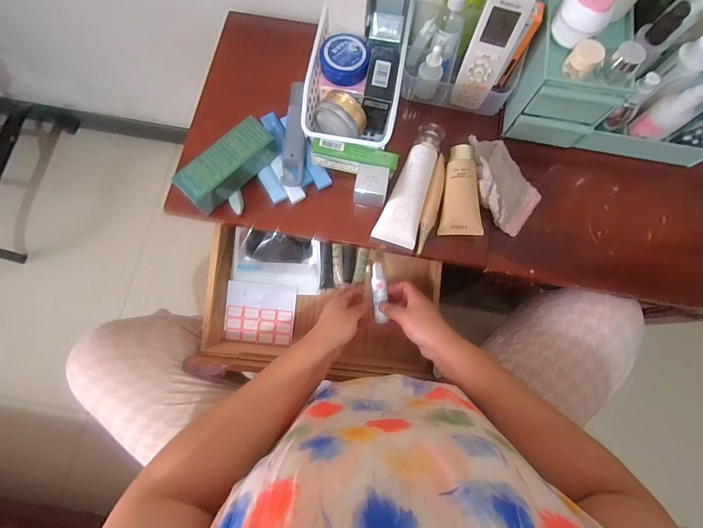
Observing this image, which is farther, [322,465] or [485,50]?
[485,50]

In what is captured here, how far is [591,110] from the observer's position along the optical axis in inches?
17.60

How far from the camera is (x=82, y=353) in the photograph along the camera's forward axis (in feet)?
1.59

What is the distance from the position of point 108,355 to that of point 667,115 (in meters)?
0.82

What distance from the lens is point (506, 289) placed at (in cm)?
73.6

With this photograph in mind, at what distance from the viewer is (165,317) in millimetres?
576

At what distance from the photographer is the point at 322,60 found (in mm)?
454

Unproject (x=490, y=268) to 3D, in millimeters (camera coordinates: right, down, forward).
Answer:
(196, 7, 481)

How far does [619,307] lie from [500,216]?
0.674 ft

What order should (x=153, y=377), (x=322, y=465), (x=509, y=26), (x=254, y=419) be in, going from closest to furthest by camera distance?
(x=322, y=465), (x=254, y=419), (x=509, y=26), (x=153, y=377)

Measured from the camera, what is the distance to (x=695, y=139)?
0.48 m

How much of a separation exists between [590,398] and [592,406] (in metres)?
0.01

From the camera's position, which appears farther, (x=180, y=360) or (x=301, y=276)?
(x=301, y=276)

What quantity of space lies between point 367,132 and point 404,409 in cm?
38.9

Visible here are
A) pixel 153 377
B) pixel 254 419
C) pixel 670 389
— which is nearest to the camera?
pixel 254 419

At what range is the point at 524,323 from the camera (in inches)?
20.65

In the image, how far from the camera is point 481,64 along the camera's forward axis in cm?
46.0

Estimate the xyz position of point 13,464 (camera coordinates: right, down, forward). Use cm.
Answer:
(-78.1, 46.3, 78.9)

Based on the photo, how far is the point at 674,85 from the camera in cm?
44.6

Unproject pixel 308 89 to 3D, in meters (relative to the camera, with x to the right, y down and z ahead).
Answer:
(-0.058, -0.232, 0.454)

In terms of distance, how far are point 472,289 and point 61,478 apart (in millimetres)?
1091

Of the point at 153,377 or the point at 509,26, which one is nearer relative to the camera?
the point at 509,26

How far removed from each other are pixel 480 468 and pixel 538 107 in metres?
0.44
